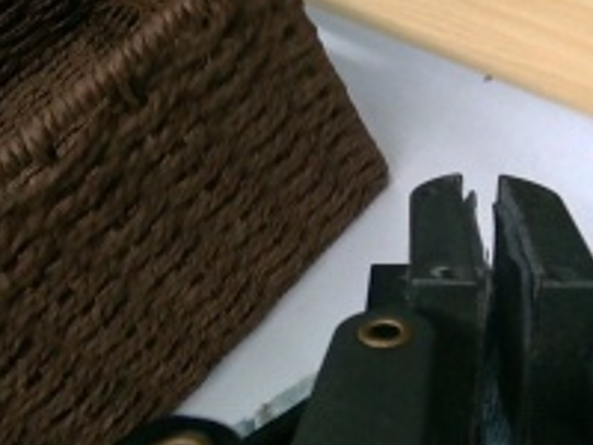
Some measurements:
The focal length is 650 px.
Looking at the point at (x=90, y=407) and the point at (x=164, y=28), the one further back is the point at (x=90, y=407).
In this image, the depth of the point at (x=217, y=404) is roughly 0.250 m.
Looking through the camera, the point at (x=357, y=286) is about 0.249 m away.
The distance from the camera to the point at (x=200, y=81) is 0.186 m.
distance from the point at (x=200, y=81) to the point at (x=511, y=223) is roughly 0.119 m
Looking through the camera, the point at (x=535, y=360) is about 0.073 m away.
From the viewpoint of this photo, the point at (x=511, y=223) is 0.089 m away.
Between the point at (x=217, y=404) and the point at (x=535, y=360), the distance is 0.191 m.
